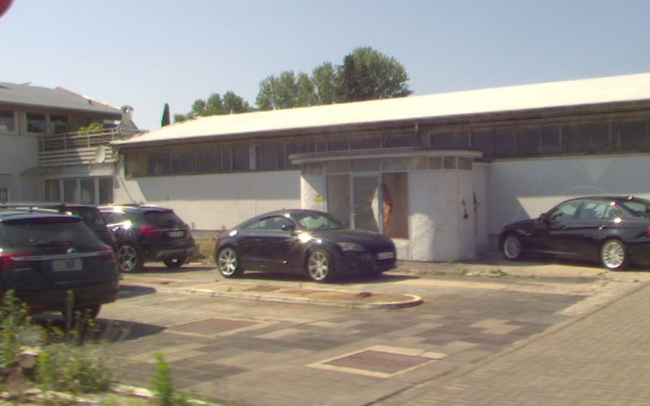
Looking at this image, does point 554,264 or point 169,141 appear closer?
point 554,264

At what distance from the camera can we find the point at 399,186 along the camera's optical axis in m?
20.6

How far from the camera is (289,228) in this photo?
46.1ft

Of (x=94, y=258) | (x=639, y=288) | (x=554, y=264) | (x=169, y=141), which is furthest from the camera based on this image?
(x=169, y=141)

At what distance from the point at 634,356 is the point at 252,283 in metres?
8.47

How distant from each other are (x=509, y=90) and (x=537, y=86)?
88 cm

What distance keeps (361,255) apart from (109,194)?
2310 cm

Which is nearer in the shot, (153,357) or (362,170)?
(153,357)

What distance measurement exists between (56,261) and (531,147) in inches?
513

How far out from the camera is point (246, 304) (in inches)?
451

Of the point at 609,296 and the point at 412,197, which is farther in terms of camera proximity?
the point at 412,197

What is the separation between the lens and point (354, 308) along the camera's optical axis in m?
10.6

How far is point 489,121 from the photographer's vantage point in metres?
19.2

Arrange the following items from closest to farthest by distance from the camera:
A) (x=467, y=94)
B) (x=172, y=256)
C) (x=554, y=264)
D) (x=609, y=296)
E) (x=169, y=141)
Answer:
(x=609, y=296), (x=554, y=264), (x=172, y=256), (x=467, y=94), (x=169, y=141)

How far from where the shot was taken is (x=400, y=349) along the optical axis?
7465 mm

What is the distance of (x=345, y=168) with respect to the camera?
18638 mm

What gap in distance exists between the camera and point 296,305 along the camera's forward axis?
11.1 meters

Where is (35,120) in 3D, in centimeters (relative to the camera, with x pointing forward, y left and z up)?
(3474, 1301, 357)

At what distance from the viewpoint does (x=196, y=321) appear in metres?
9.57

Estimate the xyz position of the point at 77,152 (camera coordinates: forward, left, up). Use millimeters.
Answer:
(30005, 9628, 1906)

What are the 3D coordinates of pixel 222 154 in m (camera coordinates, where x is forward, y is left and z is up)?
(25.27, 3.40, 1.56)

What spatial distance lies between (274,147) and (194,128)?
18.5ft

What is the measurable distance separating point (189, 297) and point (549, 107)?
10.3 metres
